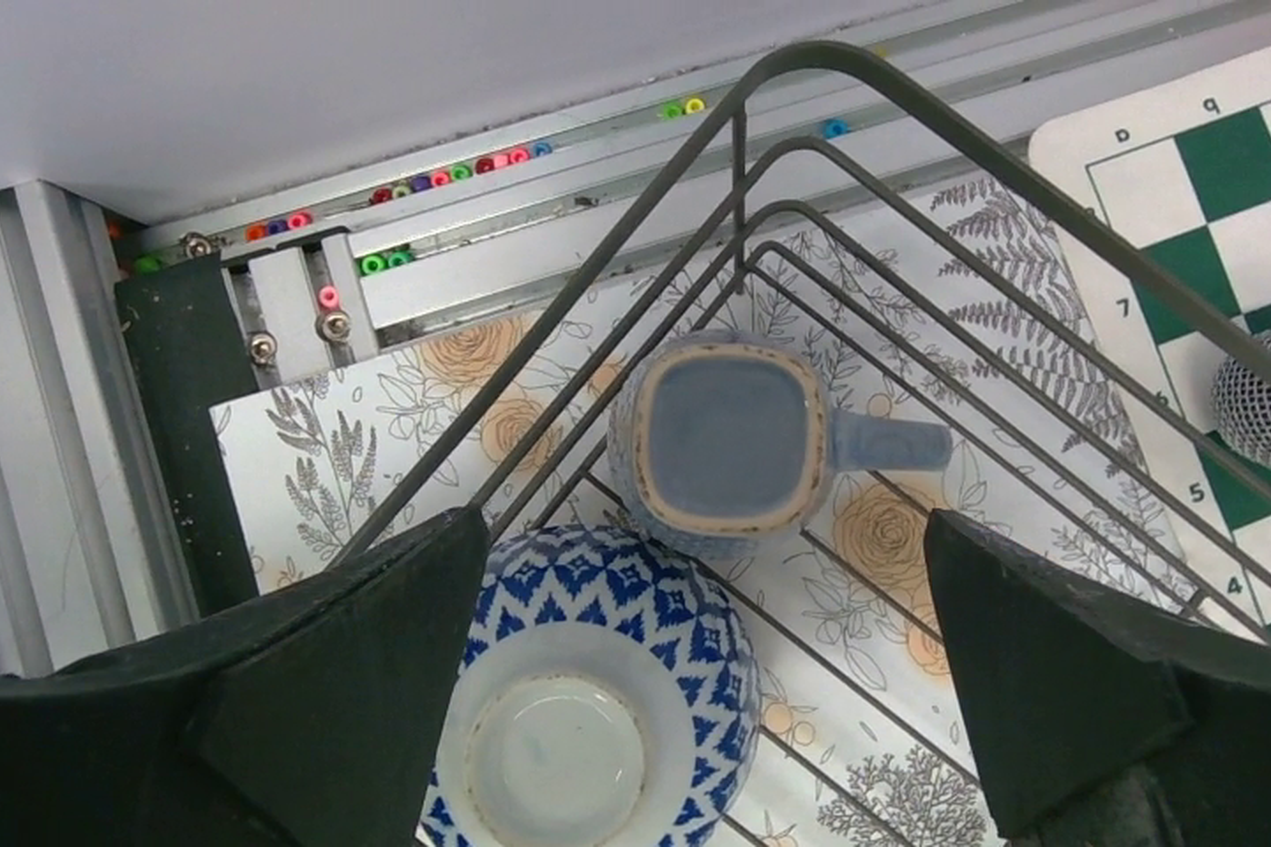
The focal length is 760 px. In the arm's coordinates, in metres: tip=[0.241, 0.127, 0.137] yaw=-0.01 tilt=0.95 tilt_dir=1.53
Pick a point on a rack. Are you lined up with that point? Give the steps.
Rack: pixel (844, 60)
Going straight down, the gripper lands at: (696, 523)
Offset right in the picture ≈ 0.032 m
Offset up in the picture ≈ 0.100 m
Picture right, in the arm's axes = (cos(yaw), sin(yaw)) = (cos(-0.01), sin(-0.01)) = (1.000, -0.010)
Picture up, in the arm's axes = (-sin(yaw), cos(yaw)) = (0.010, 1.000)
Move = offset right × picture right + offset up × picture up = 0.032 × (1.000, -0.010) + 0.100 × (0.010, 1.000) = (0.033, 0.100) m
Target = tip + move = (0.241, 0.127) + (0.033, 0.100) = (0.274, 0.227) m
Distance to move = √(0.033² + 0.100²) = 0.105 m
Lined up (within 0.02 m)? 0.105 ≥ 0.02, so no
